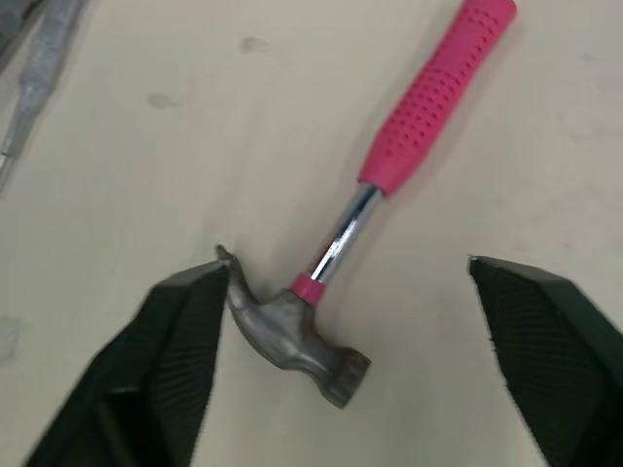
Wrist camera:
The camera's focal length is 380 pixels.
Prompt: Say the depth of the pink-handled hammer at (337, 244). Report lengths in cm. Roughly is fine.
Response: approx. 14 cm

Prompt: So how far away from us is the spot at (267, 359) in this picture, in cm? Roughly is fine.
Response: approx. 14 cm

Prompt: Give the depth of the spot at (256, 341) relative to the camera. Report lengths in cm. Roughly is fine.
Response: approx. 14 cm

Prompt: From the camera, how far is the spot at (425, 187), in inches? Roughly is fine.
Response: approx. 6 in

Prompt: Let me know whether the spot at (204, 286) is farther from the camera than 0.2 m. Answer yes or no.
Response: no

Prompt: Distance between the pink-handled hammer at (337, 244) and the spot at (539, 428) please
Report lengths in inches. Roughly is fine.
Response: approx. 3 in

